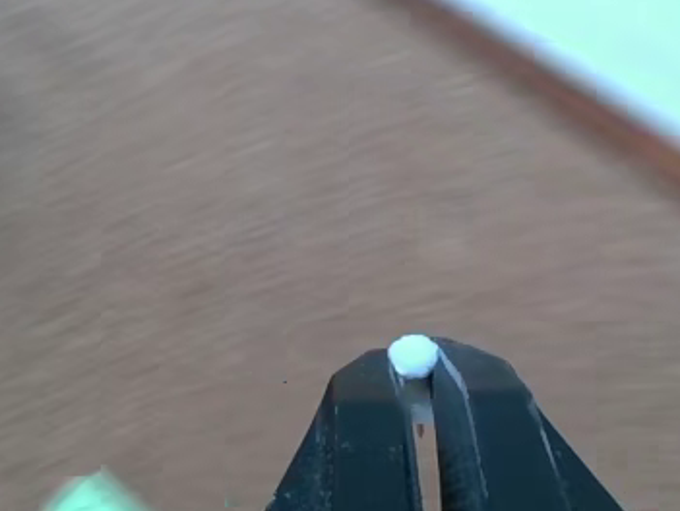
### From the camera, how far is the tiny pale bead located at 411,351? Answer in a sentence.
The camera is separated from the tiny pale bead located at 411,351 by 9.7 centimetres.

### What's the depth of the spot at pixel 247,438 in this frame? Answer in a sentence.
Along the camera's viewing axis, the spot at pixel 247,438 is 17.1 centimetres out.

### I want to know how far the spot at pixel 247,438 is from the tiny pale bead located at 411,351. Answer in a sentence.
From the spot at pixel 247,438 to the tiny pale bead located at 411,351 it is 8.5 centimetres.

### What depth does the camera see the spot at pixel 322,117 at? Answer in a sentence.
The spot at pixel 322,117 has a depth from the camera of 24.2 centimetres.

### Determine whether the spot at pixel 483,248 or the spot at pixel 24,120 is closer to the camera. Answer in a sentence.
In the comparison between the spot at pixel 483,248 and the spot at pixel 24,120, the closer to the camera is the spot at pixel 483,248.

